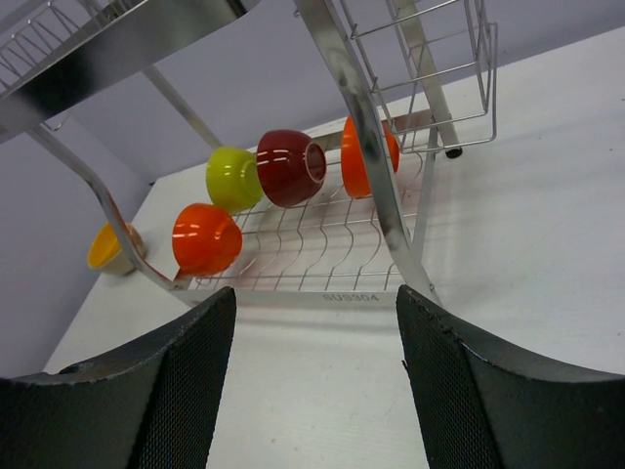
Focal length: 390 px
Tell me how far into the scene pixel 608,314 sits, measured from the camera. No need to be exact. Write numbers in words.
Thirty-four centimetres.

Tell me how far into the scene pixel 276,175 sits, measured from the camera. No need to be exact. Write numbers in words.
Fifty-one centimetres.

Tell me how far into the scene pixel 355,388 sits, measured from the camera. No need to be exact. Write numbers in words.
Forty-one centimetres.

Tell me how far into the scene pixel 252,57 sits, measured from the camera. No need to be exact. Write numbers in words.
Seventy-three centimetres.

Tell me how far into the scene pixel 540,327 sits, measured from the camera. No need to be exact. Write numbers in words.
Thirty-six centimetres.

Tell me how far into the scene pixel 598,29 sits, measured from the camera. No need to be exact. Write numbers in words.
Fifty-eight centimetres.

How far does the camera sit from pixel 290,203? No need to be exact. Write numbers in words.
Fifty-four centimetres.

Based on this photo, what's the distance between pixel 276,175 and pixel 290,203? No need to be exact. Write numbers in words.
Five centimetres.

